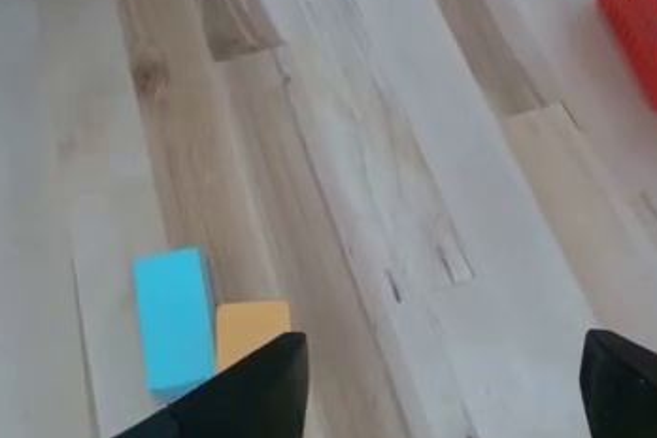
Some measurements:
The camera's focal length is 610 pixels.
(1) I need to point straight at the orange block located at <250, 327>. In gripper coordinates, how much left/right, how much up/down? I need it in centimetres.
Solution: You'd move 6.6 centimetres left and 5.5 centimetres down.
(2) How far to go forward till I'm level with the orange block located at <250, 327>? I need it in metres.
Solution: 0.118 metres from the fingertips.
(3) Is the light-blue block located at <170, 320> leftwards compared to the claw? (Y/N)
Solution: Y
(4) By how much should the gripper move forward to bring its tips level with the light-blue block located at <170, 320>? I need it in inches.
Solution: Looks like 5.2 inches.
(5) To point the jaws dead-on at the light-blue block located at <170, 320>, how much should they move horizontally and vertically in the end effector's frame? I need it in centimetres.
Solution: You'd move 10.3 centimetres left and 5.9 centimetres down.
